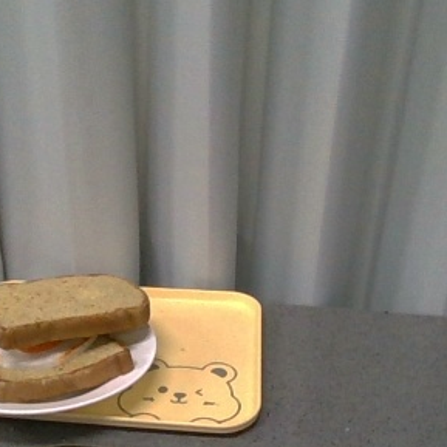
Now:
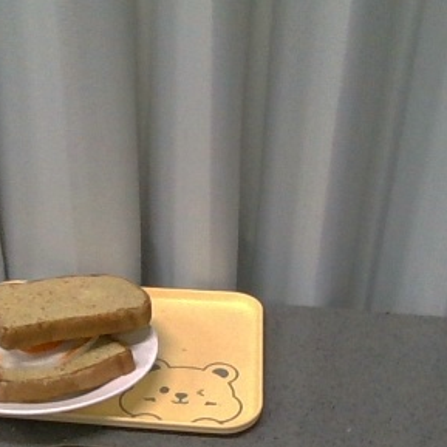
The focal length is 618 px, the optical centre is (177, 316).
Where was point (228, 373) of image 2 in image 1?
[226, 373]
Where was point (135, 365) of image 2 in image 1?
[133, 365]
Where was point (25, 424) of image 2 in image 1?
[23, 424]
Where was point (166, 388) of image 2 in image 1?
[164, 388]
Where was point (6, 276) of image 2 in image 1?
[5, 276]
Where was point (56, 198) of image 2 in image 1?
[54, 198]
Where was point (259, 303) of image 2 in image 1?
[257, 303]
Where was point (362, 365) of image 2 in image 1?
[361, 365]
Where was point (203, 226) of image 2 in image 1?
[201, 226]
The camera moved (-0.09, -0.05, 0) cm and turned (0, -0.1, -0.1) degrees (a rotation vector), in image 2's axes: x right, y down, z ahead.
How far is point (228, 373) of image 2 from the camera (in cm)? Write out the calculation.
Same point in image 1: (226, 373)
Lens distortion: small
Without the rotation = (226, 373) rotated by (0, 0.1, 0.1) degrees = (227, 373)
Parallax in x = 227 - 228 = -1 px, too small to triangulate
Estimated depth ≈ 56.9 cm
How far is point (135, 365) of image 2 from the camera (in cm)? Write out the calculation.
Same point in image 1: (133, 365)
Lens distortion: small
Without the rotation = (133, 365) rotated by (0, 0.1, 0.1) degrees = (134, 365)
Parallax in x = 134 - 135 = -1 px, too small to triangulate
Estimated depth ≈ 52.7 cm
